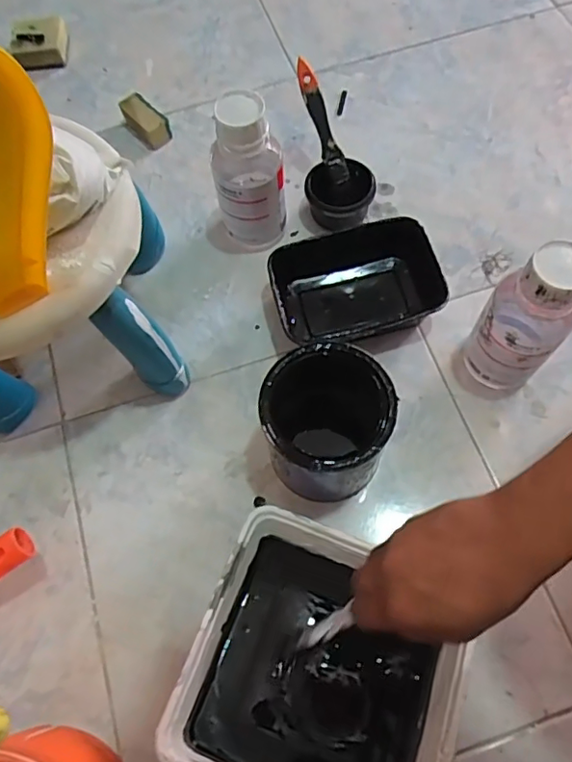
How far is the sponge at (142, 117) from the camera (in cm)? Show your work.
Opposite edges: (122, 99), (167, 143)
Physical size ≈ 8.2 cm
Size in the image = √((167 − 122)² + (143 − 99)²) = 63 px
Focal length ≈ 560 px
Distance = focal length × physical size / size in the image = 560 × 8.2 / 63 = 72.9 cm
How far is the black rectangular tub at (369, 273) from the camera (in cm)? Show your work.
Opposite edges: (275, 306), (439, 264)
Physical size ≈ 18.1 cm
Size in the image = √((439 − 275)² + (306 − 264)²) = 169 px
Distance = focal length × physical size / size in the image = 560 × 18.1 / 169 = 60.0 cm
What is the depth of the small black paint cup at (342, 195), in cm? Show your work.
Opposite edges: (344, 158), (344, 230)
Physical size ≈ 8.3 cm
Size in the image = 230 − 158 = 72 px
Distance = focal length × physical size / size in the image = 560 × 8.3 / 72 = 64.6 cm
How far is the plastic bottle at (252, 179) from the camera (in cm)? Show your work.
Opposite edges: (232, 91), (263, 249)
Physical size ≈ 16.9 cm
Size in the image = √((263 − 232)² + (249 − 91)²) = 161 px
Distance = focal length × physical size / size in the image = 560 × 16.9 / 161 = 58.8 cm
